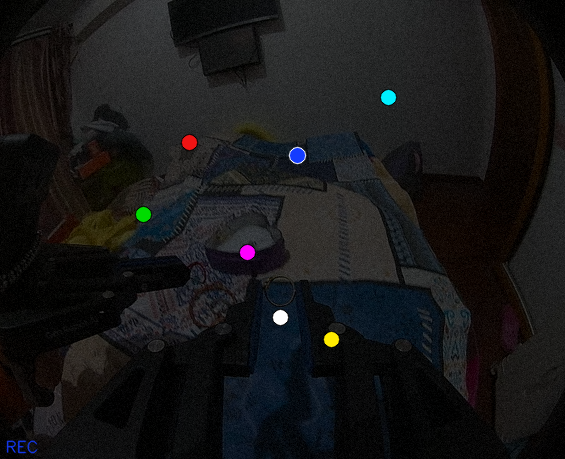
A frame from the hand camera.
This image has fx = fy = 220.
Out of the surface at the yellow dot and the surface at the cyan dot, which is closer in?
Weighing the surface at the yellow dot against the surface at the cyan dot for camera distance, the nearer is the surface at the yellow dot.
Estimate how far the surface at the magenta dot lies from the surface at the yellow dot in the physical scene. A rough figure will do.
A string stretched from the surface at the yellow dot to the surface at the magenta dot would measure 7 inches.
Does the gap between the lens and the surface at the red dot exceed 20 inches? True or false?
true
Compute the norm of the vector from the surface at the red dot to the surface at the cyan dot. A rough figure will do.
The estimated distance from the surface at the cyan dot to the surface at the red dot is 51 inches.
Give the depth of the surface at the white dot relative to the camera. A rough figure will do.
From where the picture was taken, the surface at the white dot is about 8 inches away.
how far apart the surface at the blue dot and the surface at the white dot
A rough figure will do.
Between the surface at the blue dot and the surface at the white dot, the distance is 27 inches.
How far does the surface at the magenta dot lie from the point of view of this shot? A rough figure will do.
The surface at the magenta dot lies at roughly 10 inches from the camera.
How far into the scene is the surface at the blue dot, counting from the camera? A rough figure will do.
Seen from the camera, the surface at the blue dot lies at a depth of 31 inches.
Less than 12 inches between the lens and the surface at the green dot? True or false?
false
